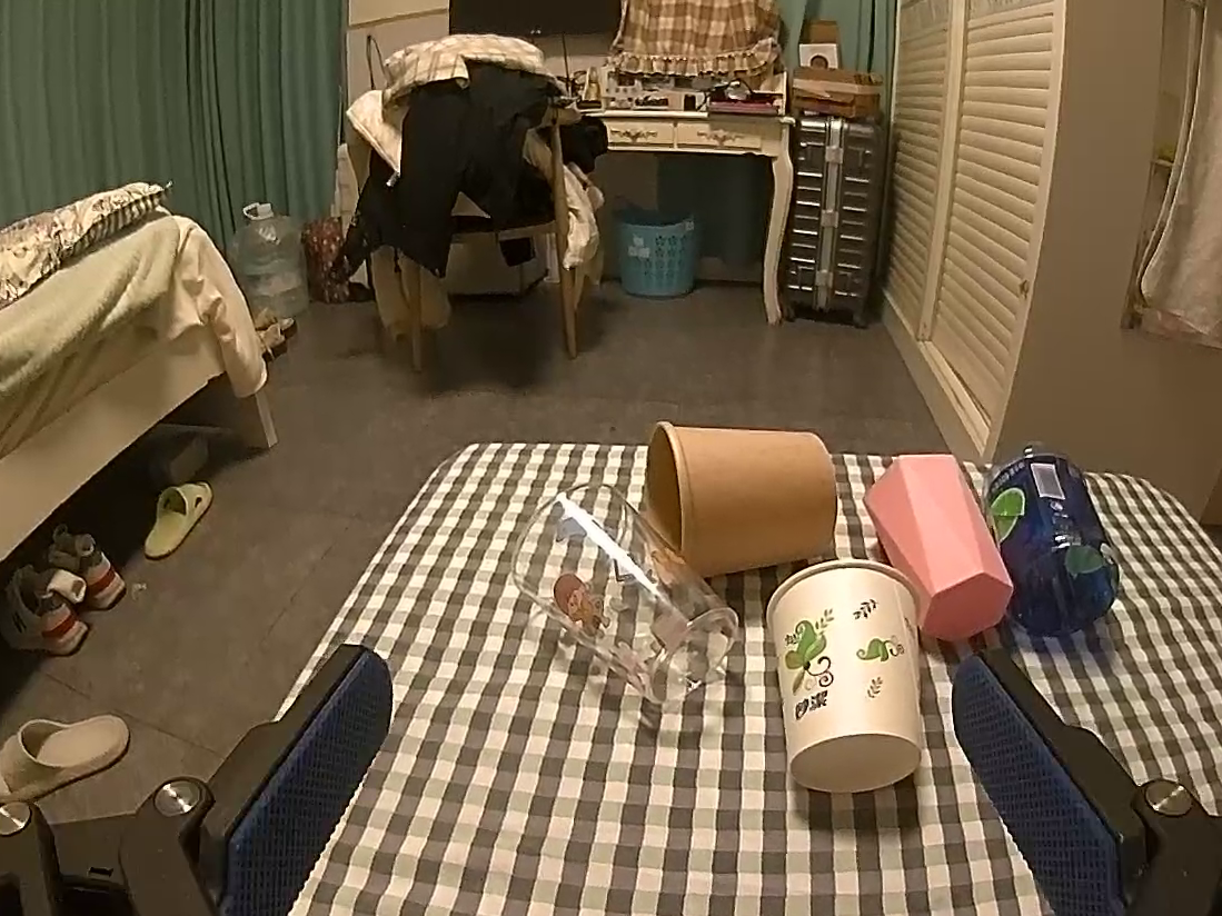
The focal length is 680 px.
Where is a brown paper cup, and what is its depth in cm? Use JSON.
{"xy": [736, 497], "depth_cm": 34.2}
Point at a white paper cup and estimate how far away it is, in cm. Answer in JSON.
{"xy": [841, 623], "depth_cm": 26.6}
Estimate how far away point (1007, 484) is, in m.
0.38
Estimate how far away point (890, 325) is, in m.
2.25
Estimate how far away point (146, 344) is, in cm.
102.3
